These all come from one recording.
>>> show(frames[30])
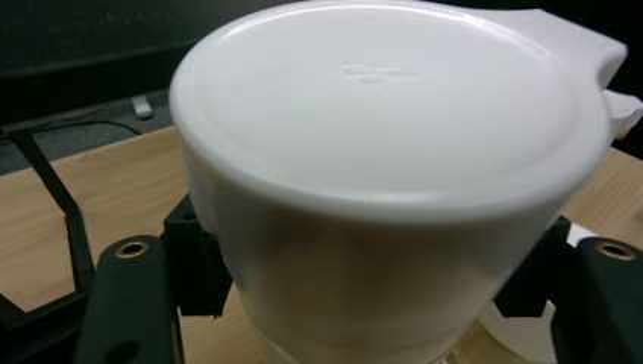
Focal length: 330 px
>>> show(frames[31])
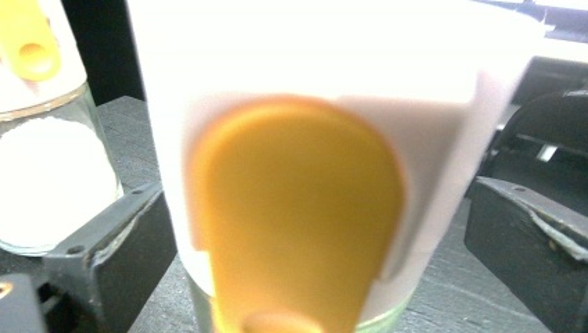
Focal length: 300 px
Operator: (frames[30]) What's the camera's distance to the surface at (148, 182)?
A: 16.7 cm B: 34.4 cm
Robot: B: 34.4 cm
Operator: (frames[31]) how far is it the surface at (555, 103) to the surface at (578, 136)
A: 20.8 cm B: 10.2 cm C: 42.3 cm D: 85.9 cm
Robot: B: 10.2 cm
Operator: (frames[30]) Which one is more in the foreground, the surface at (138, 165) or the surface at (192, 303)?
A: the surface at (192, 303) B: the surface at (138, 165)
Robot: A: the surface at (192, 303)
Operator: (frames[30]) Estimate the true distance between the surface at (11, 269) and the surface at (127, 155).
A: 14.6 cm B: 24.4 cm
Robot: A: 14.6 cm
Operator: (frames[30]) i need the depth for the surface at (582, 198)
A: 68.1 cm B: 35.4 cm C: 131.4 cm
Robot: B: 35.4 cm
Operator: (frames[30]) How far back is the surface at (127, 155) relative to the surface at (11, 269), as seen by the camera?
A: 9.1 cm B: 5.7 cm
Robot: A: 9.1 cm
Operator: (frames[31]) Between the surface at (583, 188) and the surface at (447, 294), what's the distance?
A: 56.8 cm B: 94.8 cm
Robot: B: 94.8 cm
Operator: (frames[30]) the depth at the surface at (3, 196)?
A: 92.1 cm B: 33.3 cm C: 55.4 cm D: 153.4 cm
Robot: B: 33.3 cm
